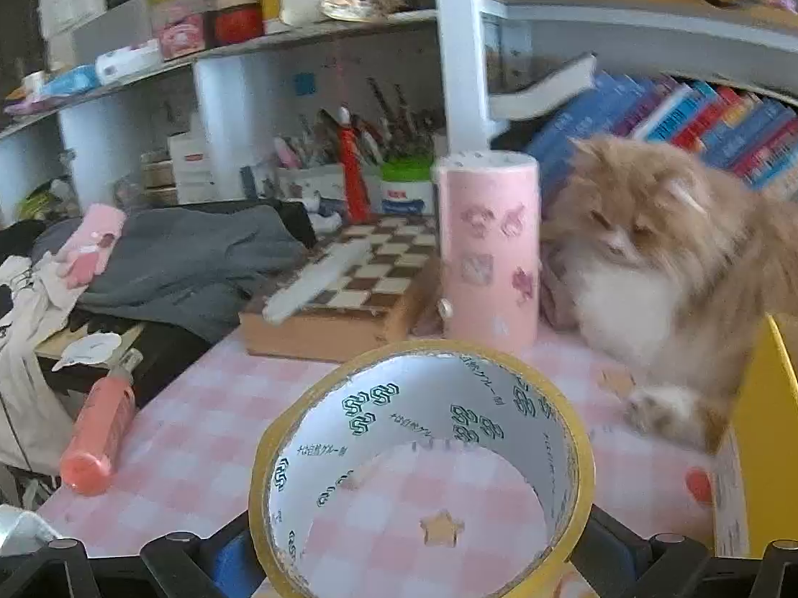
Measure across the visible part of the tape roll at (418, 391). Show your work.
Real size ≈ 7.2 cm
Edge pixels: (251, 486), (590, 510)
Apparent size = √((590 − 251)² + (510 − 486)²) = 340 px
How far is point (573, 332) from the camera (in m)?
0.482
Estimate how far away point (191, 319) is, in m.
0.514
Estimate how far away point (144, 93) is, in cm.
93.5
